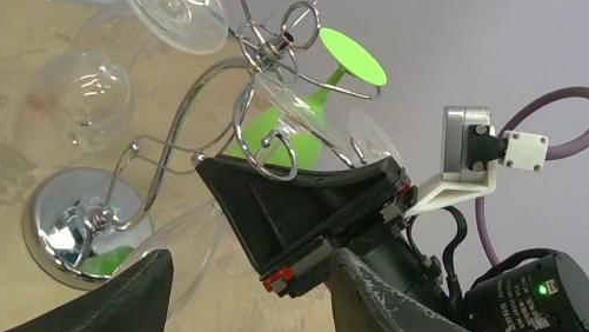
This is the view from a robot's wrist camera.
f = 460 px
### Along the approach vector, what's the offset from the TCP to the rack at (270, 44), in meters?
0.216

